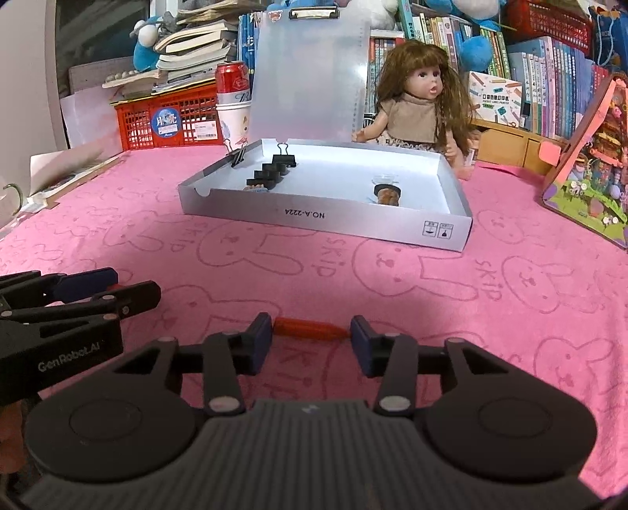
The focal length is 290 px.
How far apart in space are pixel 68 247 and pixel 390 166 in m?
0.454

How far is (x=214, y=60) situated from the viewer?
1.620ft

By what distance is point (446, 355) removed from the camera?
7.9 centimetres

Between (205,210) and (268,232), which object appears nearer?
(268,232)

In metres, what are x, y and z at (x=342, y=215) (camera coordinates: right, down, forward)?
(0.028, -0.031, 0.254)

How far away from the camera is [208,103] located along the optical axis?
1.830 feet

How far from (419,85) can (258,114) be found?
302 millimetres

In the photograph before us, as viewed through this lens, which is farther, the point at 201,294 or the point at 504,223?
the point at 504,223

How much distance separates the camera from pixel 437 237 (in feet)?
0.788

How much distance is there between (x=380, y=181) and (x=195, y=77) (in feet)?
1.504

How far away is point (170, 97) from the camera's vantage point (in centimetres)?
56.1

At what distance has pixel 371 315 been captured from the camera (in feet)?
0.611

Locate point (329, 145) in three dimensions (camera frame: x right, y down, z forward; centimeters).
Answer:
(2.9, -16.5, 44.1)

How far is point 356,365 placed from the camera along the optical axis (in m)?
0.154

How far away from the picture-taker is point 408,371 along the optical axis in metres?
0.070

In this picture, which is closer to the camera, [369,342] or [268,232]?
[369,342]

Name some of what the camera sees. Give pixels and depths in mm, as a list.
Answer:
- doll (415, 105): 420 mm

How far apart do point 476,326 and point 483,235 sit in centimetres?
13.7
